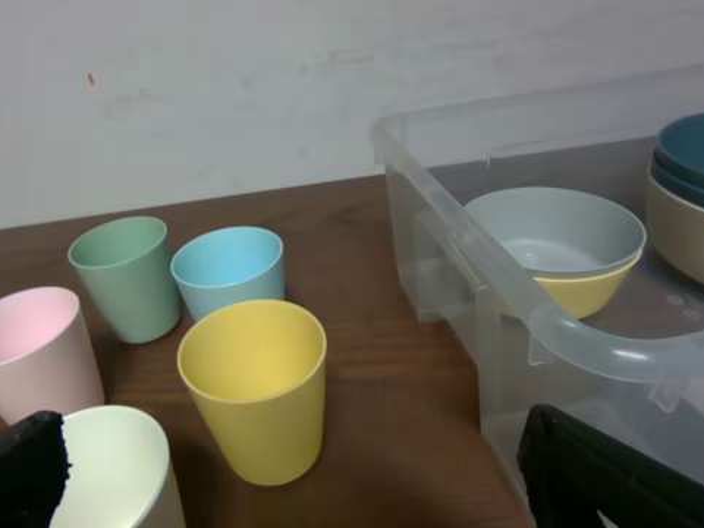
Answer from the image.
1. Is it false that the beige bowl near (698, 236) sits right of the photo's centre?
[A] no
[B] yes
A
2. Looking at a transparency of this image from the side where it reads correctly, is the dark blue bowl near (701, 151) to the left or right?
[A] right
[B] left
A
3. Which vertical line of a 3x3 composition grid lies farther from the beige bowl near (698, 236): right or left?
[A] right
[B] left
B
